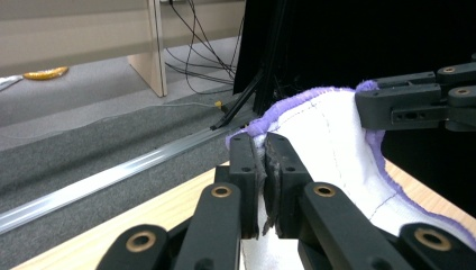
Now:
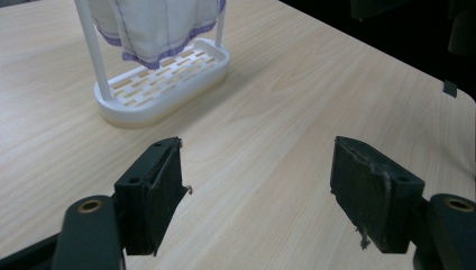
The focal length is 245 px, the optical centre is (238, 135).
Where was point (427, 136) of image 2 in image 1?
out of view
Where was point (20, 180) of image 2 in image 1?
out of view
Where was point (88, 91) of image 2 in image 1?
out of view
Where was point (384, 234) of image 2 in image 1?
on the gripper
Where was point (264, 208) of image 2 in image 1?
out of view
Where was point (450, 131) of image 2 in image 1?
out of view
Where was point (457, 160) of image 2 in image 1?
out of view
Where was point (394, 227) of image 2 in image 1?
on the gripper
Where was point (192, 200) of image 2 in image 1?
out of view
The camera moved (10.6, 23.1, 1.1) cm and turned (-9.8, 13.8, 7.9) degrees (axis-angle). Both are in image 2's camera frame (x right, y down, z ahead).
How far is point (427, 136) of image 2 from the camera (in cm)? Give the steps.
In image 1: out of view, so can't triangulate
Depth by eye ≈ 32.1 cm
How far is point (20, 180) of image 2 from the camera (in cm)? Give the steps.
In image 1: out of view, so can't triangulate
Depth by eye ≈ 18.6 cm
